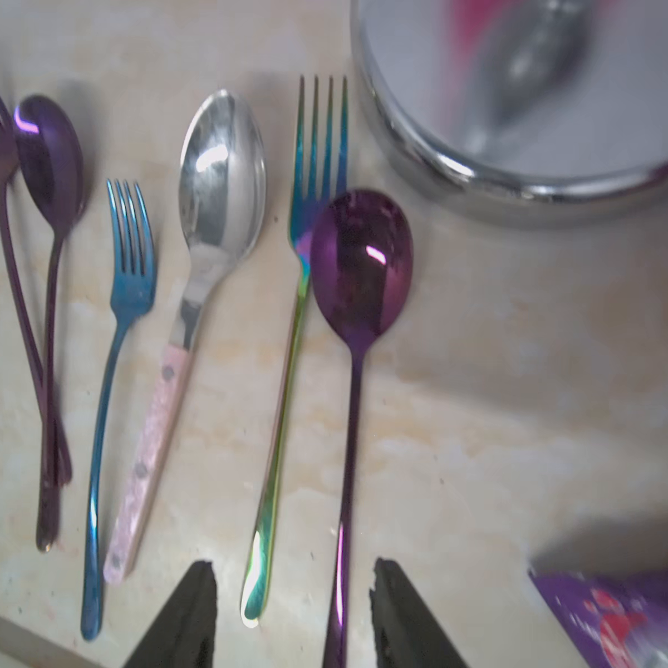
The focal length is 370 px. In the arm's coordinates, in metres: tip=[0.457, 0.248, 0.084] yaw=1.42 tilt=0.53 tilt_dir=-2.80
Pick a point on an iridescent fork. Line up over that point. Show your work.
Iridescent fork: at (308, 200)
Going straight down, the gripper lands at: (354, 472)
Gap right in the picture ≈ -0.020 m
Gap up in the picture ≈ 0.108 m
Picture right, in the arm's axes = (cos(yaw), sin(yaw)) = (cos(1.42), sin(1.42)) = (0.150, 0.989)
Picture up, in the arm's axes = (-sin(yaw), cos(yaw)) = (-0.989, 0.150)
Move = gap right * picture right + gap up * picture up = -0.020 * (0.150, 0.989) + 0.108 * (-0.989, 0.150) = (-0.110, -0.004) m
Goal = tip + move = (0.457, 0.248) + (-0.110, -0.004) = (0.347, 0.244) m
Length of the move = sqrt((-0.110)^2 + (-0.004)^2) = 0.110 m
Lined up before the move (within 0.02 m)? 0.110 >= 0.02, so no
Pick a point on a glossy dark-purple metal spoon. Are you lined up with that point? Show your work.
Glossy dark-purple metal spoon: at (363, 242)
Going straight down, the gripper lands at: (354, 472)
Gap right in the picture ≈ 0.005 m
Gap up in the picture ≈ 0.084 m
Picture right, in the arm's axes = (cos(yaw), sin(yaw)) = (cos(1.42), sin(1.42)) = (0.150, 0.989)
Picture up, in the arm's axes = (-sin(yaw), cos(yaw)) = (-0.989, 0.150)
Move = gap right * picture right + gap up * picture up = 0.005 * (0.150, 0.989) + 0.084 * (-0.989, 0.150) = (-0.082, 0.018) m
Goal = tip + move = (0.457, 0.248) + (-0.082, 0.018) = (0.375, 0.266) m
Length of the move = sqrt((-0.082)^2 + 0.018^2) = 0.084 m
Lined up (within 0.02 m)? 0.084 >= 0.02, so no
